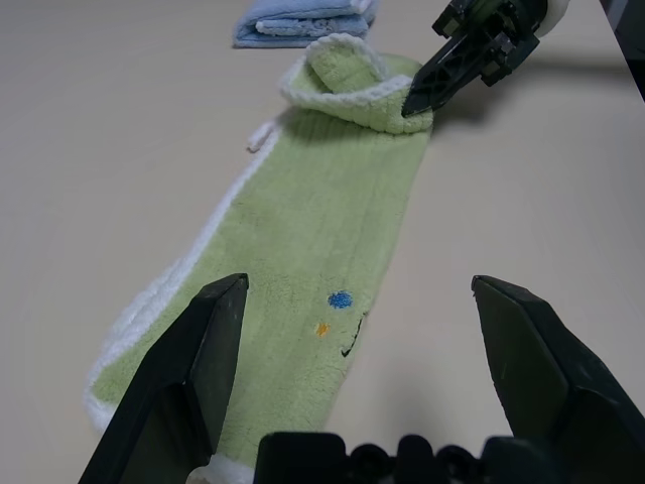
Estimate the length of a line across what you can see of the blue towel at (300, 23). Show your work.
True span ≈ 16.4 cm
Edges: (237, 23), (370, 23)
Span in the image = 370 − 237 = 133 px
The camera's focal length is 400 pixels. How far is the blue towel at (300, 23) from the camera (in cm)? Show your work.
Depth = focal length × true span ÷ span in the image = 400 × 16.4 ÷ 133 = 49.3 cm
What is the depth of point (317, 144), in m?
0.325
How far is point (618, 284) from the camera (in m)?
0.224
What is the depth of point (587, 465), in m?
0.074
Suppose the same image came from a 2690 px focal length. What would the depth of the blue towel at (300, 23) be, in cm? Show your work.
Depth = focal length × true span ÷ span in the image = 2690 × 16.4 ÷ 133 = 331.7 cm
